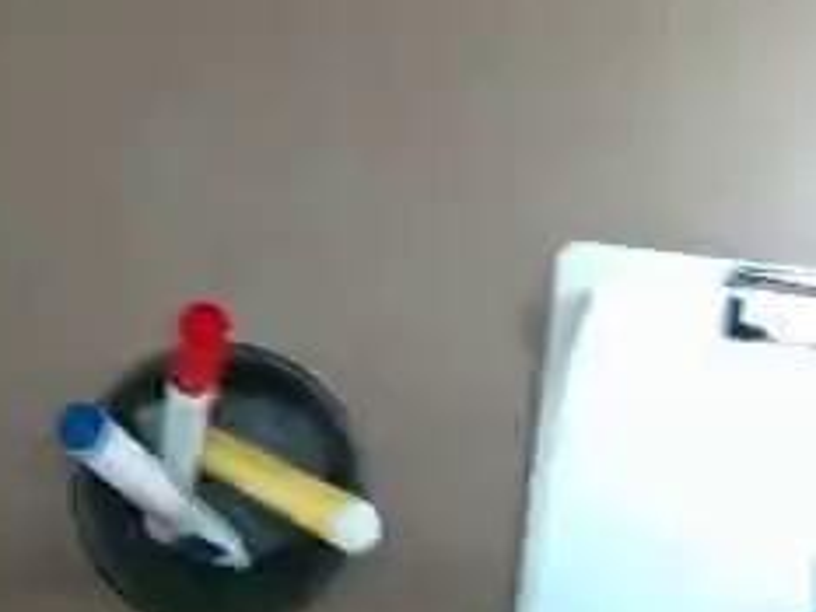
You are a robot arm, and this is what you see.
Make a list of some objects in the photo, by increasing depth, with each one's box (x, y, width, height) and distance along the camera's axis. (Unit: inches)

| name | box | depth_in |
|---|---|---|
| red-capped marker | [158, 301, 73, 192] | 15.2 |
| yellow marker | [200, 427, 182, 129] | 15.6 |

